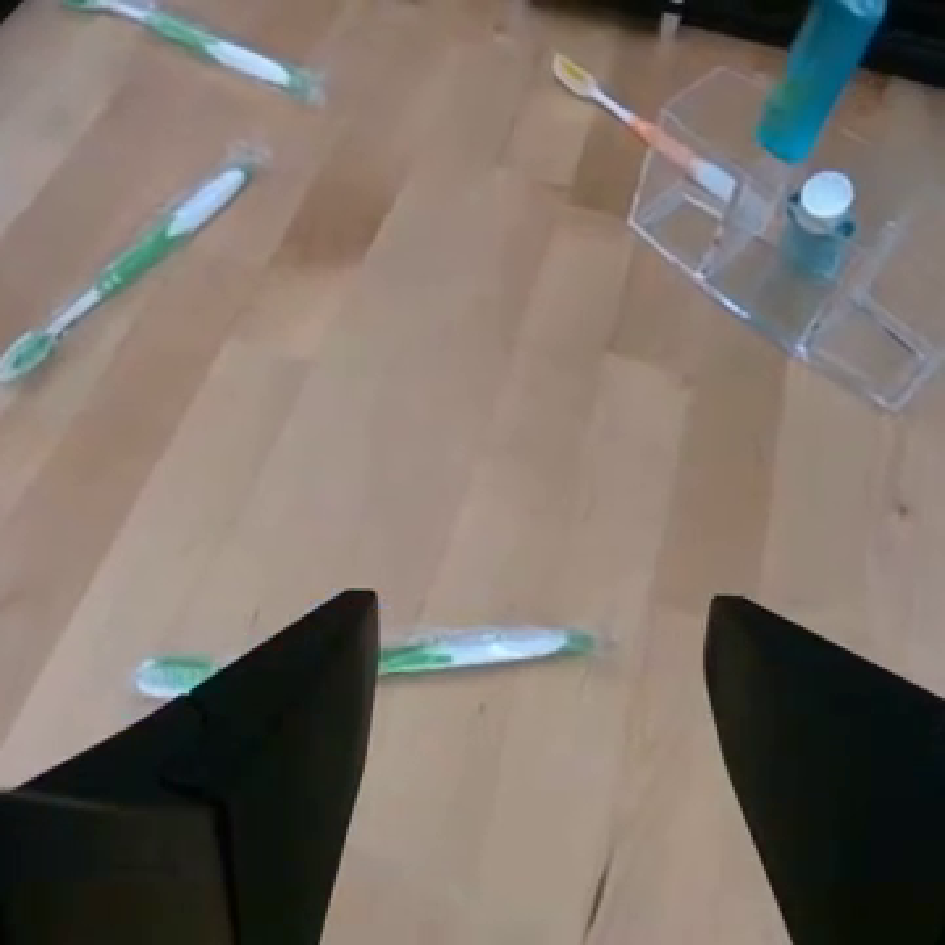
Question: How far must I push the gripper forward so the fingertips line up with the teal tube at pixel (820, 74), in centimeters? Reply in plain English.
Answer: Projected onto the approach axis, the distance from the fingertips to the teal tube at pixel (820, 74) comes to 28.3 cm.

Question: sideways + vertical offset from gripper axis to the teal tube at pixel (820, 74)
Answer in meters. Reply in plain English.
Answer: The alignment correction needed for the teal tube at pixel (820, 74) in the gripper's own frame is 0.136 m to the right and 0.094 m up.

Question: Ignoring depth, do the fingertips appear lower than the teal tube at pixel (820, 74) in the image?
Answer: Yes.

